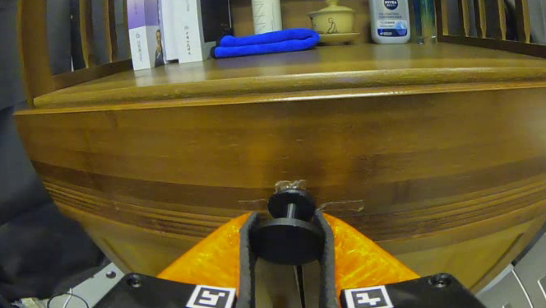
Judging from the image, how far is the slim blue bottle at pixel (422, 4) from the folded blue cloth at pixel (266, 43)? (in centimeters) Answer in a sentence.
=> A straight line from the slim blue bottle at pixel (422, 4) to the folded blue cloth at pixel (266, 43) would be 26.0 cm long.
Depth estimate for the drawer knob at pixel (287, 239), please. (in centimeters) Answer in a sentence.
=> Seen from the camera, the drawer knob at pixel (287, 239) lies at a depth of 12.1 cm.
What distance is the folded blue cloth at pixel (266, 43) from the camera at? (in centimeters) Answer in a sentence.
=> The image puts the folded blue cloth at pixel (266, 43) at a depth of 30.8 cm.
